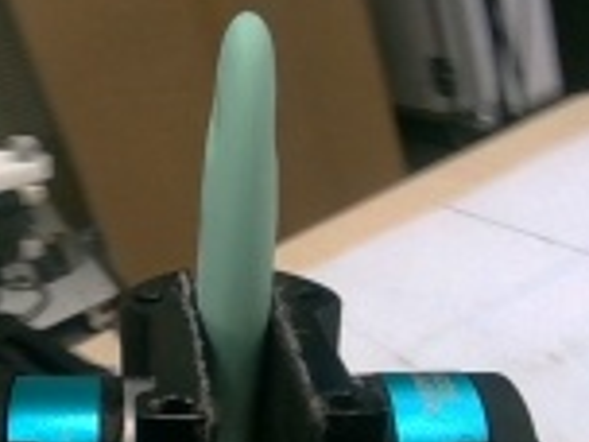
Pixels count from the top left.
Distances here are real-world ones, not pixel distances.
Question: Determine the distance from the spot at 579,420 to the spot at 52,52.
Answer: 1.63 m

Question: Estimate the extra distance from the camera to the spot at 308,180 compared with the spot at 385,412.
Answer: 2.02 m

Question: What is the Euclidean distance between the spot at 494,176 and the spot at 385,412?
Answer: 0.60 m

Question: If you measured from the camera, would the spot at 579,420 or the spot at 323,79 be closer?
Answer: The spot at 579,420

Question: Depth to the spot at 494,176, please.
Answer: 0.66 m

